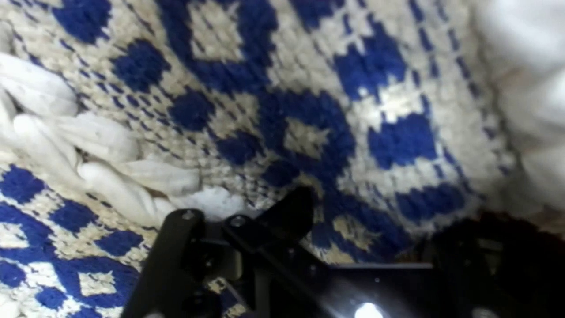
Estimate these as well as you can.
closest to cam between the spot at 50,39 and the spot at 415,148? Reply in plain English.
The spot at 415,148 is closer.
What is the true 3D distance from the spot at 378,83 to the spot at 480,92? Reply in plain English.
2.6 centimetres
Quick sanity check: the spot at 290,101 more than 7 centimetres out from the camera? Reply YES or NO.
YES
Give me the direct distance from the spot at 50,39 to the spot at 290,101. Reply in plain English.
That's roughly 8.9 centimetres.
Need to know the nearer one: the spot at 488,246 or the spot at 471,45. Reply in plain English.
That's the spot at 471,45.
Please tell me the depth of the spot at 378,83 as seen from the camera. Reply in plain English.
Its depth is about 8.8 centimetres.
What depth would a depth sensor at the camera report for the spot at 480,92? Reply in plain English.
It's 8.4 centimetres away.
